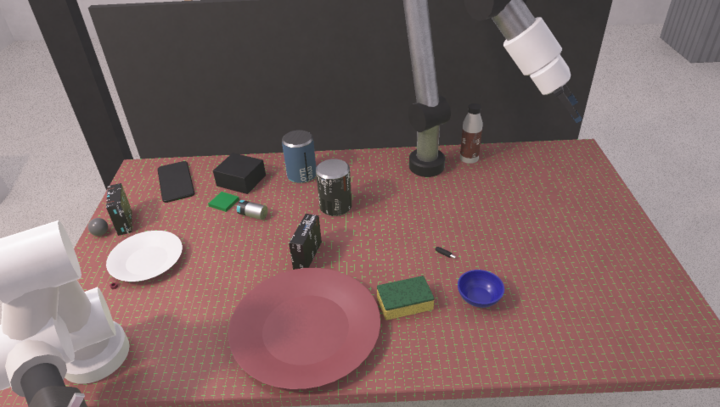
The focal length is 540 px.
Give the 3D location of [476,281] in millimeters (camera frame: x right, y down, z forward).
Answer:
(221, 147, 1024)

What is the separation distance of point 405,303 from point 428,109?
46.6 cm

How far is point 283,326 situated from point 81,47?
1.498m

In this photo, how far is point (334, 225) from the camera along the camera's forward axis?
3.886 feet

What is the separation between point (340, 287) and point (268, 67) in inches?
26.01

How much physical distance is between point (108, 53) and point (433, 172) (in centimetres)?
86.7

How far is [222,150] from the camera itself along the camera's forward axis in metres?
1.546

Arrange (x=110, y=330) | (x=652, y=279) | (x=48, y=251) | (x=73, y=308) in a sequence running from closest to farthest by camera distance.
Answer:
(x=48, y=251) < (x=73, y=308) < (x=110, y=330) < (x=652, y=279)

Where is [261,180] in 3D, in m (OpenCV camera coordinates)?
(-0.243, -0.057, 1.325)

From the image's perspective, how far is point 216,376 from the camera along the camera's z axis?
0.895 metres

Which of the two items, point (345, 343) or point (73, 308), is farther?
point (345, 343)

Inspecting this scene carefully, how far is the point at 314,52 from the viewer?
4.500 ft

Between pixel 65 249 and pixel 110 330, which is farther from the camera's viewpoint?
pixel 110 330

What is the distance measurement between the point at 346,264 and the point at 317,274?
73 millimetres

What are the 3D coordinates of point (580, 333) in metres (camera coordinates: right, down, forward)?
(0.382, 0.226, 0.935)

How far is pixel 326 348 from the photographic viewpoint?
925mm

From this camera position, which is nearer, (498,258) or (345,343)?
(345,343)

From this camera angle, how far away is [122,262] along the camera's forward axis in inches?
43.55

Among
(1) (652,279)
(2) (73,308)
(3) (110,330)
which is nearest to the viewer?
(2) (73,308)

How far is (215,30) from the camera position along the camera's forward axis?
132.9 cm

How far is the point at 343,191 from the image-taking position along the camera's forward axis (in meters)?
1.168

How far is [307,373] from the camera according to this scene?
880 mm

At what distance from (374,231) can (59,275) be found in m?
0.622
